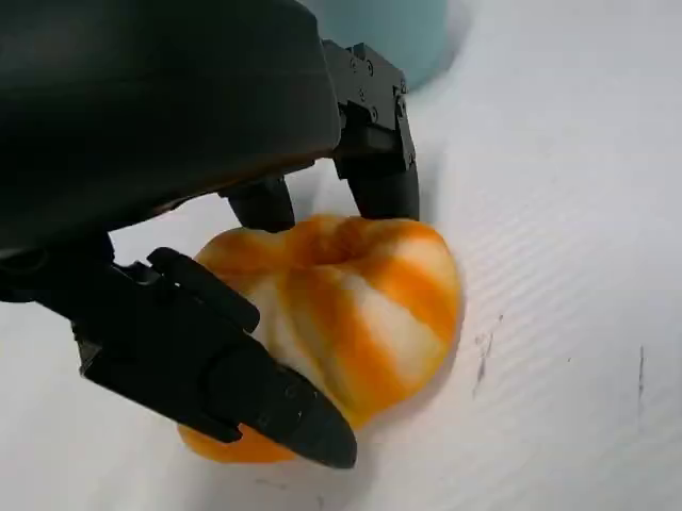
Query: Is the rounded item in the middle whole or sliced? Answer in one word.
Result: Whole
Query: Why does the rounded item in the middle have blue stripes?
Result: Its stripes are orange, not blue.
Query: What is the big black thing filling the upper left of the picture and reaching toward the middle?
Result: It is a robotic hand with jointed fingers.
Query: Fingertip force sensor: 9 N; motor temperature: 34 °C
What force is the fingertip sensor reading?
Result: The fingertip force sensor reads 9 N.
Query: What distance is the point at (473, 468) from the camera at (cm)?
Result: 12.5
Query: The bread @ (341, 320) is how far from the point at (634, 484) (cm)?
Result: 9.0
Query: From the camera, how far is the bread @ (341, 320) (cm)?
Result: 11.8
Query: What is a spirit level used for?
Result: Checking whether a surface is level
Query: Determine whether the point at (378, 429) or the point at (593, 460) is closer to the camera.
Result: point at (593, 460)
